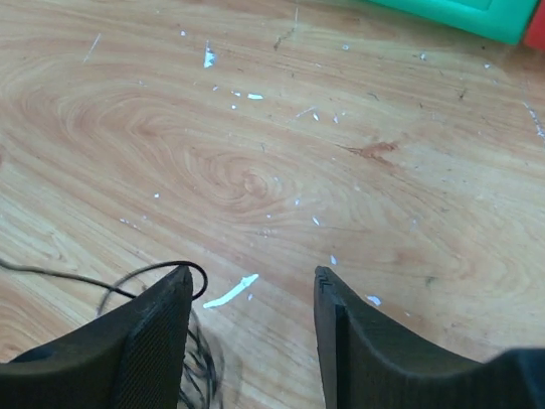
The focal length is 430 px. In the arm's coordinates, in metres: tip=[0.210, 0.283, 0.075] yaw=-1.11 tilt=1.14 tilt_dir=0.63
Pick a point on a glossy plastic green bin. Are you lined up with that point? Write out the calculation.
Glossy plastic green bin: at (487, 9)
Going straight down, the gripper lands at: (305, 294)
Error right in the image ≈ 0.087 m
Error up in the image ≈ 0.105 m
Image right, in the arm's axes = (cos(yaw), sin(yaw)) = (cos(-1.11), sin(-1.11)) = (0.445, -0.896)
Image up, in the arm's axes = (-sin(yaw), cos(yaw)) = (0.896, 0.445)
Move = error right · image right + error up · image up = 0.087 · (0.445, -0.896) + 0.105 · (0.896, 0.445) = (0.133, -0.031) m
Goal = tip + move = (0.210, 0.283) + (0.133, -0.031) = (0.343, 0.252) m
Distance to move = √(0.133² + (-0.031)²) = 0.137 m
Lined up (within 0.02 m)? 0.137 ≥ 0.02, so no
